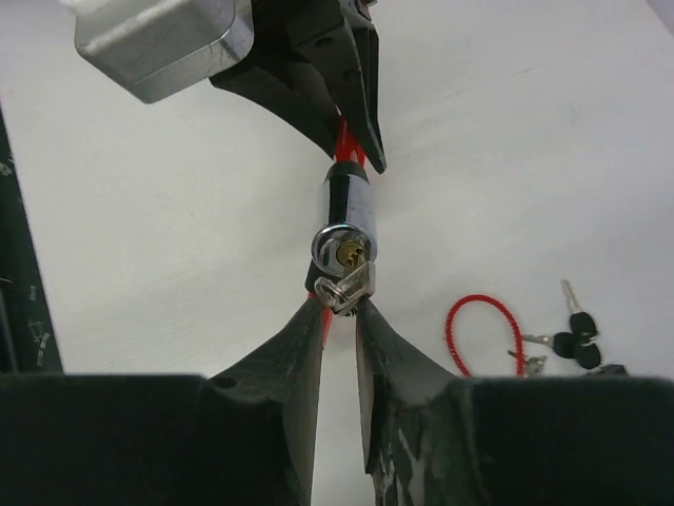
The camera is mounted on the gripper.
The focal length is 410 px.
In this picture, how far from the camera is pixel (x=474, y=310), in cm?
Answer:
35.7 centimetres
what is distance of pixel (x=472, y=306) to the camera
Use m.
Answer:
0.358 metres
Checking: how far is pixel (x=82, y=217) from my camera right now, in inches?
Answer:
14.0 inches
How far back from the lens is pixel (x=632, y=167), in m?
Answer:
0.412 metres
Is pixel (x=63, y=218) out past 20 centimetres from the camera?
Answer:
yes
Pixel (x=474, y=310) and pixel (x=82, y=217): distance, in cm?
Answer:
35.0 centimetres
